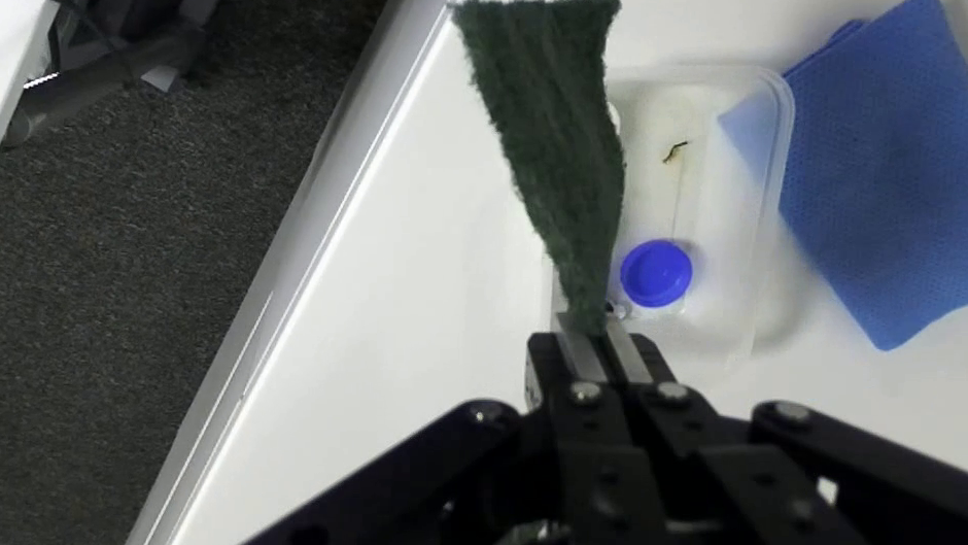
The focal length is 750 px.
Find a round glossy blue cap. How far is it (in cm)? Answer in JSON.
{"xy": [656, 272], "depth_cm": 43.2}
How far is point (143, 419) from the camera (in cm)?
152.1
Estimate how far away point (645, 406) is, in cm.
12.7
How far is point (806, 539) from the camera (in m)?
0.086
